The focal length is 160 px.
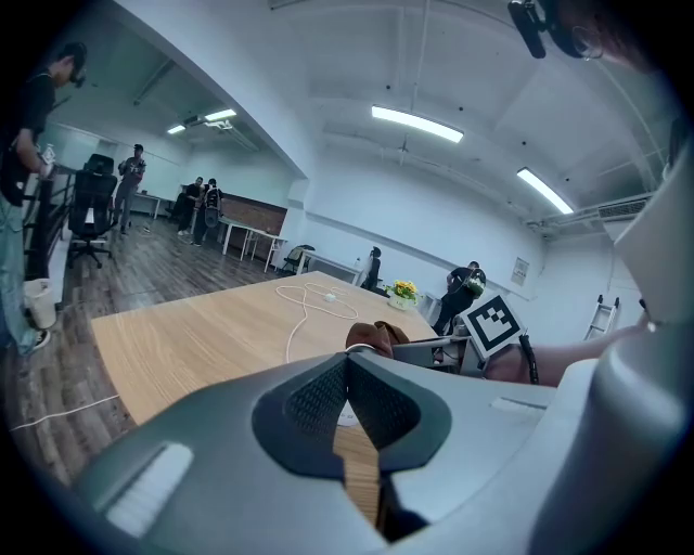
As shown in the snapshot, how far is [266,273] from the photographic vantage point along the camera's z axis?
117.70 inches

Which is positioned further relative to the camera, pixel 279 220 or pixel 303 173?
pixel 279 220

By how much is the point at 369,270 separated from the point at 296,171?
2375 mm

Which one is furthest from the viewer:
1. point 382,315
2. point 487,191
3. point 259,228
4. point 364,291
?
point 259,228

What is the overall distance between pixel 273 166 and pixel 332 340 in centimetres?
443.9

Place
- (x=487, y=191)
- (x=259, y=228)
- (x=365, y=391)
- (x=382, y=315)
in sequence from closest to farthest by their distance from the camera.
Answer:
(x=365, y=391), (x=382, y=315), (x=487, y=191), (x=259, y=228)

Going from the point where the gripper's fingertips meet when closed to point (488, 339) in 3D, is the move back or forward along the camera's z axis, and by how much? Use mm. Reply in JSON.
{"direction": "forward", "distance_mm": 41}

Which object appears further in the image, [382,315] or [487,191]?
[487,191]

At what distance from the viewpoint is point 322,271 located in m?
3.369

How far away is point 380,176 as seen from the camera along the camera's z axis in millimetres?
2975

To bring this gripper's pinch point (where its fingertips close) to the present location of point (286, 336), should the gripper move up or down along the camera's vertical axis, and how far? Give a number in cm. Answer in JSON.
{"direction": "down", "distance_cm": 8.7}

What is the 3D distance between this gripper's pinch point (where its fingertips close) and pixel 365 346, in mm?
117

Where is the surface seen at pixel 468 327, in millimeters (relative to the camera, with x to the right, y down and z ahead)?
(153, 66, 172)

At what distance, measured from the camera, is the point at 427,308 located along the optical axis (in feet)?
9.837

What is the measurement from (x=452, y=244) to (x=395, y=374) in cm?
351.6

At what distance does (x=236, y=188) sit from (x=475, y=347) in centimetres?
516.5

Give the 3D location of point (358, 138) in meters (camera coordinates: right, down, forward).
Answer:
(0.236, -2.613, 2.587)

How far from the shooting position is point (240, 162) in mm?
3498

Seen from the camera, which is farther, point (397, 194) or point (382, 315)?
point (397, 194)

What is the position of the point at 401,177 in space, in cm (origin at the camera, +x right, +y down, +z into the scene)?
(111.1, -195.7, 290.0)

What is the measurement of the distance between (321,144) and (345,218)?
1.714m

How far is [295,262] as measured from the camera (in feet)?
10.075

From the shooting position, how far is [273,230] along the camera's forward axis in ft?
11.456

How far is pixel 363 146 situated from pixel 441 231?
90.10 inches

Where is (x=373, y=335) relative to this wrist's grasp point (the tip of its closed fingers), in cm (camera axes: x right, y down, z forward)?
(3.2, 3.5, 12.0)

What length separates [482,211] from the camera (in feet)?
8.738

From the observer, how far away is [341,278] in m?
3.313
